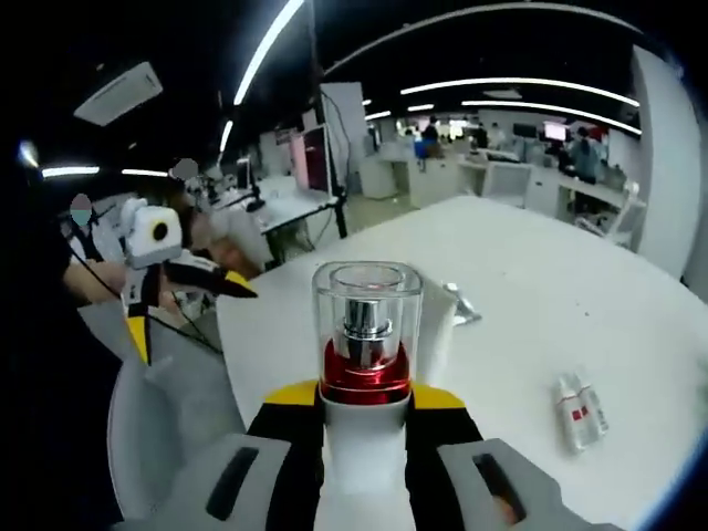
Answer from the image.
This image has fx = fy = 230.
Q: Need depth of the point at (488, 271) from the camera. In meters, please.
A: About 0.503 meters.
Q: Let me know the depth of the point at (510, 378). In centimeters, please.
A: The camera is 27.1 centimeters from the point at (510, 378).
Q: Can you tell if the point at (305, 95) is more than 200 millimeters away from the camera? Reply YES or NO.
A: YES
